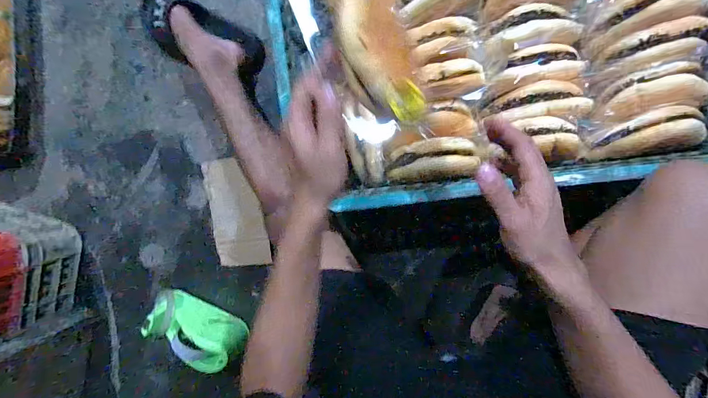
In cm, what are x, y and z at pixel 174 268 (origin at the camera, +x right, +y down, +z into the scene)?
(-43.1, 16.8, 86.5)

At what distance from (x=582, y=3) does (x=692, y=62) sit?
162mm

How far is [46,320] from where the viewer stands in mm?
834

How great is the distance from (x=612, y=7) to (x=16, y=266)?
3.806ft

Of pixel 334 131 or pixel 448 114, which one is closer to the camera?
pixel 334 131

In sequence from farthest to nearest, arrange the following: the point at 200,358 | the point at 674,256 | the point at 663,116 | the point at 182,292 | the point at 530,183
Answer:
the point at 182,292, the point at 200,358, the point at 663,116, the point at 674,256, the point at 530,183

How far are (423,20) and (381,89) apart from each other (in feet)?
0.86

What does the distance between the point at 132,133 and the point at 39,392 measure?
573 millimetres

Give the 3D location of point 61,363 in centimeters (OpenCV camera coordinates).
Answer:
(-63.7, 35.9, 78.5)

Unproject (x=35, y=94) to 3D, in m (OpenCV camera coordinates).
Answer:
(-0.748, -0.245, 0.847)

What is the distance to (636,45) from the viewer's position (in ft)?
1.60

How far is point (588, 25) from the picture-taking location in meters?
0.52

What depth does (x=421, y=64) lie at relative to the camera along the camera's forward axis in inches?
20.24

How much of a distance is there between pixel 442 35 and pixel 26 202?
1.05 meters

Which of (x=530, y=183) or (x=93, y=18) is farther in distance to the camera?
(x=93, y=18)

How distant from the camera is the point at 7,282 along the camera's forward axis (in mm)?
732

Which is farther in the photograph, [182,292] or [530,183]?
[182,292]

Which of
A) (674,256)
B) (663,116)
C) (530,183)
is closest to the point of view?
(530,183)

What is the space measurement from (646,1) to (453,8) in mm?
250

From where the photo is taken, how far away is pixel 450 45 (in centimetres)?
51.3

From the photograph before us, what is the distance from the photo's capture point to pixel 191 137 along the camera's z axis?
830 mm

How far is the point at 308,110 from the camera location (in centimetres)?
30.8

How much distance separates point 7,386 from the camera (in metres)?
0.66
